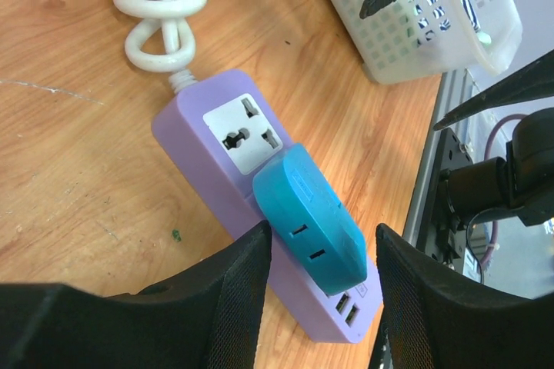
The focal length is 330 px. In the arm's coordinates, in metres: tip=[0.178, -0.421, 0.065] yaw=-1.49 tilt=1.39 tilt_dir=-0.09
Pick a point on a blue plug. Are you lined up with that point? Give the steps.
Blue plug: pixel (300, 192)
Spot straight below the gripper: (322, 229)
Offset right in the picture ~ -0.023 m
Offset up in the picture ~ 0.007 m
Picture right, in the arm's axes = (cos(yaw), sin(yaw)) = (cos(-1.49), sin(-1.49)) = (0.081, -0.997)
Picture up, in the arm's axes = (-sin(yaw), cos(yaw)) = (0.997, 0.081)
Move = offset right * picture right + offset up * picture up = -0.023 * (0.081, -0.997) + 0.007 * (0.997, 0.081) = (0.005, 0.023) m
New position = tip + move = (0.178, -0.421) + (0.005, 0.023) = (0.183, -0.398) m
Length of the move = sqrt(0.005**2 + 0.023**2) = 0.024 m
Lined up (within 0.02 m)? 0.024 >= 0.02, so no
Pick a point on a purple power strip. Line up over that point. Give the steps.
Purple power strip: pixel (191, 131)
Spot straight below the gripper: (322, 229)
Offset right in the picture ~ -0.058 m
Offset up in the picture ~ 0.037 m
Picture right, in the arm's axes = (cos(yaw), sin(yaw)) = (cos(-1.49), sin(-1.49)) = (0.081, -0.997)
Picture up, in the arm's axes = (-sin(yaw), cos(yaw)) = (0.997, 0.081)
Move = offset right * picture right + offset up * picture up = -0.058 * (0.081, -0.997) + 0.037 * (0.997, 0.081) = (0.032, 0.061) m
New position = tip + move = (0.178, -0.421) + (0.032, 0.061) = (0.210, -0.360) m
Length of the move = sqrt(0.032**2 + 0.061**2) = 0.069 m
Lined up before moving (within 0.02 m)? 0.069 >= 0.02, so no
